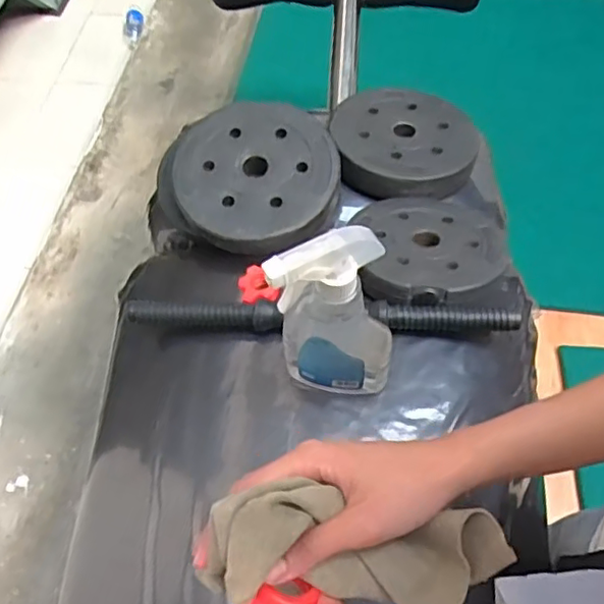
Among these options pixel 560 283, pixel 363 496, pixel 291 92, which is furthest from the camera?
pixel 560 283

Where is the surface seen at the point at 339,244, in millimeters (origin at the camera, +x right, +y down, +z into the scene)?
(26, -39, 423)

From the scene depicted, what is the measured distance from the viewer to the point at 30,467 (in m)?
1.211

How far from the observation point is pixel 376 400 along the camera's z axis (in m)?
0.597

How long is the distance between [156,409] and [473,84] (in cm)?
130.2

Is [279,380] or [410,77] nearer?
[279,380]

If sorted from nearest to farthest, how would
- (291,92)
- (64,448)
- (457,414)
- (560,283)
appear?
(457,414) < (64,448) < (291,92) < (560,283)

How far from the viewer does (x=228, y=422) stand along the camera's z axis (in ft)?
1.974

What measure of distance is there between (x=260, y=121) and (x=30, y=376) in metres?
0.867

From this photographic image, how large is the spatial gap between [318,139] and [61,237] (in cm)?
101.2

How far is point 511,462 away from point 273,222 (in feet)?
1.425

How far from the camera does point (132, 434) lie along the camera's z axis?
0.611 m

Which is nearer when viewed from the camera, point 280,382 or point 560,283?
point 280,382

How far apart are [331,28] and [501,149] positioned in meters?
0.672

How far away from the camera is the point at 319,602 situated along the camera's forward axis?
30.0cm

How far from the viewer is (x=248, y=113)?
693 mm

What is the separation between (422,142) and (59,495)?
90.6 cm

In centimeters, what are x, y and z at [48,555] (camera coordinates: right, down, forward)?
(-43.9, 44.0, 109.7)

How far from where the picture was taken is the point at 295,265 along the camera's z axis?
0.415 metres

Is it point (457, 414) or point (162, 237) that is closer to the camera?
point (457, 414)

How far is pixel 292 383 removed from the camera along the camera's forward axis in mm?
614

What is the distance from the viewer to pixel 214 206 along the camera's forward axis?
69.9 centimetres

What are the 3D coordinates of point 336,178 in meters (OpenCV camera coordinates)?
(0.040, -0.140, 0.704)
